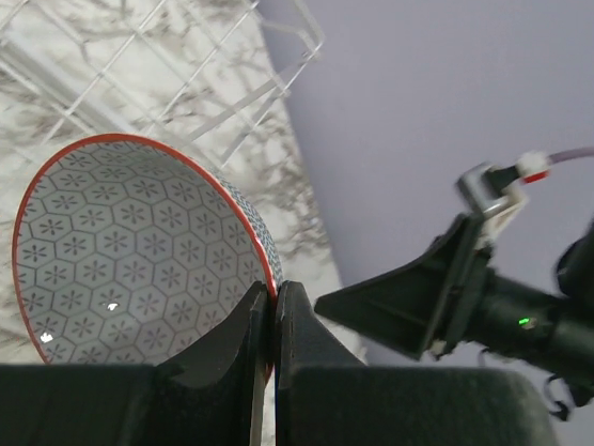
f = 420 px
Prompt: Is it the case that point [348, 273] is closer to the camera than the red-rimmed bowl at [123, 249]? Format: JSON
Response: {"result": false}

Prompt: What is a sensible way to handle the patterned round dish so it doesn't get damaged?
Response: Grip it firmly but gently by the rim and set it down softly.

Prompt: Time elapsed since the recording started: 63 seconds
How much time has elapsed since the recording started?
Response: 63 seconds

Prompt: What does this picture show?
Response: A dark gripper is at the edge of a patterned round dish, with a white wire rack on a marbled surface behind it and blurry black equipment to the right.

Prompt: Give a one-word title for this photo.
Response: Gripping

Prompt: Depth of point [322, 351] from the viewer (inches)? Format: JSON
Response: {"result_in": 3.3}

